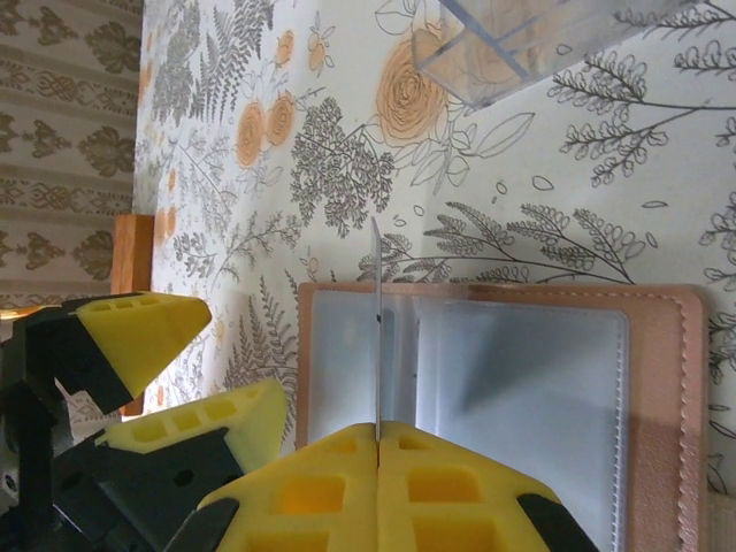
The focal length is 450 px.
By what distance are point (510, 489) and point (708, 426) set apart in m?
0.056

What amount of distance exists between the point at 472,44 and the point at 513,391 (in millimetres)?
92

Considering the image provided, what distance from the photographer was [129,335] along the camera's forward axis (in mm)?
233

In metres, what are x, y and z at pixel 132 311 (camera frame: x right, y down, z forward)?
(-0.124, 0.018, 0.231)

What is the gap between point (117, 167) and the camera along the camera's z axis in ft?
2.036

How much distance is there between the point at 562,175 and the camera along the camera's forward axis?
0.118 metres

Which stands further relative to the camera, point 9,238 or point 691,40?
point 9,238

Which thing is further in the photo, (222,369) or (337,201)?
(222,369)

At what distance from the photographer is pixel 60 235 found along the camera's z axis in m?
0.585

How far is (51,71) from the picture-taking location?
56.9cm

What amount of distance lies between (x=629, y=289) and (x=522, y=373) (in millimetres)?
37

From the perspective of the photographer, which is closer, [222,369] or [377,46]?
[377,46]

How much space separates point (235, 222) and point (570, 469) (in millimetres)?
242

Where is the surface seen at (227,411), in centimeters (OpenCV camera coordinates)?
(-5.1, 4.8, 15.7)

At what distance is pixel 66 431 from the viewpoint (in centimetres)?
18.5

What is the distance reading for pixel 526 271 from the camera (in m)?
0.125

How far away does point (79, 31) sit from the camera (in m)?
0.584
